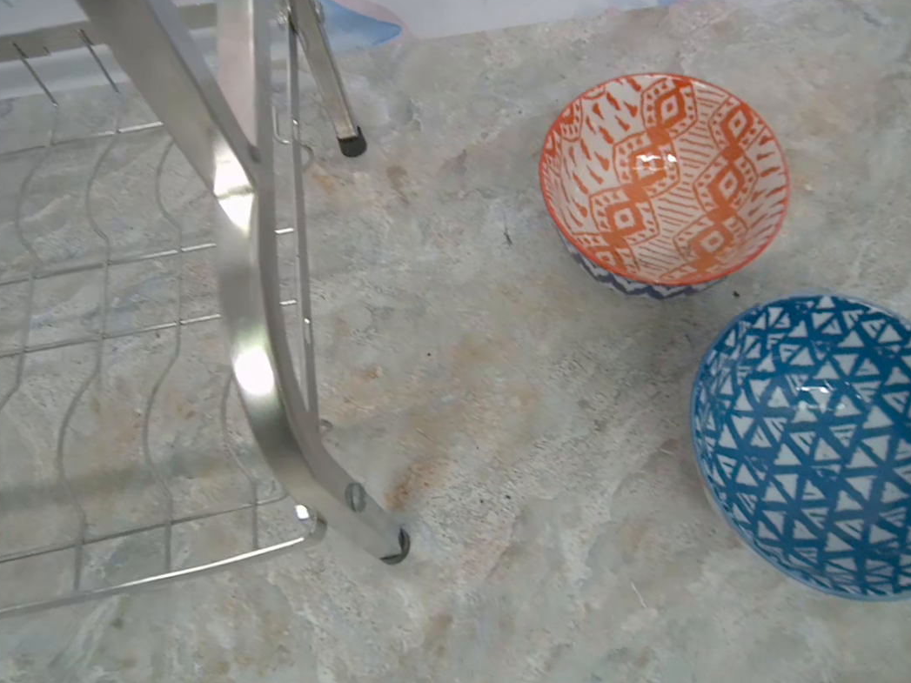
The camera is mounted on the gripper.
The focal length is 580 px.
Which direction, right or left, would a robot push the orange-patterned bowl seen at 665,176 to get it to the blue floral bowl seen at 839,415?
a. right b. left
a.

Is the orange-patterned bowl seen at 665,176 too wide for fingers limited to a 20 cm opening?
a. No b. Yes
a.

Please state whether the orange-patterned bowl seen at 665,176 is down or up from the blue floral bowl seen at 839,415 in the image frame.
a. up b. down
a.

